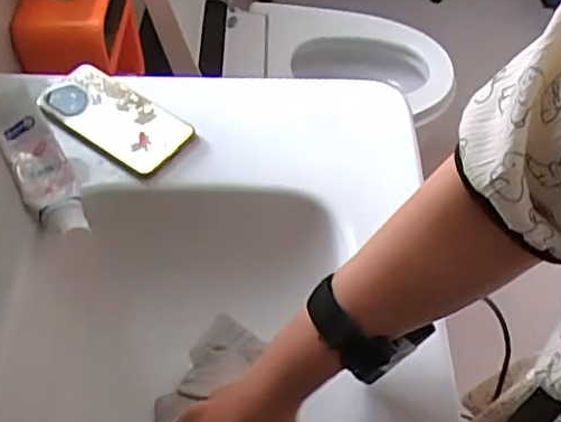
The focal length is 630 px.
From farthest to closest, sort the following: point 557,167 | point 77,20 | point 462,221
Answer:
point 77,20 → point 462,221 → point 557,167

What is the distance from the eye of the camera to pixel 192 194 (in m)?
0.60

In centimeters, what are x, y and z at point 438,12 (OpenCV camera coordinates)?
(53.6, -67.0, 211.7)

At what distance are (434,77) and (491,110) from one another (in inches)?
40.07

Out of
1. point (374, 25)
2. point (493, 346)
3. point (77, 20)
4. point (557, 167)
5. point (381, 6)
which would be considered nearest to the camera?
point (557, 167)

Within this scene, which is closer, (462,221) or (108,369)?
(462,221)

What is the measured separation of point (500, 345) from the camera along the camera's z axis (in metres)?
0.70

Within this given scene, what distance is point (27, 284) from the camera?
610mm

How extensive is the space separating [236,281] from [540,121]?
15.40 inches

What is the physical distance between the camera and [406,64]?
4.630ft

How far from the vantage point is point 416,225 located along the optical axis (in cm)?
37.8

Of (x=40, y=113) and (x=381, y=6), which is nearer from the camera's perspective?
(x=40, y=113)

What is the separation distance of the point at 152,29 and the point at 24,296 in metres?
0.59

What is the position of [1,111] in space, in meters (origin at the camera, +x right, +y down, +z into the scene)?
(-0.282, -0.101, 0.636)

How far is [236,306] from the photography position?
0.64 meters

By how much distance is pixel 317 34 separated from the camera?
1354 mm

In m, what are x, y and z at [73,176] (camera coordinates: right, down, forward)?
(-0.201, -0.034, 0.610)

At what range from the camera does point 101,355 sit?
626 mm

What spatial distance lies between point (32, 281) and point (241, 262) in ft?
0.66

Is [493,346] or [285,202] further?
[493,346]

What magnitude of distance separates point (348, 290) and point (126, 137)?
317mm

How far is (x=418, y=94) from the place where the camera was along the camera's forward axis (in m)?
1.28

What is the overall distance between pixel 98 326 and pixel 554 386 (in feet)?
1.49
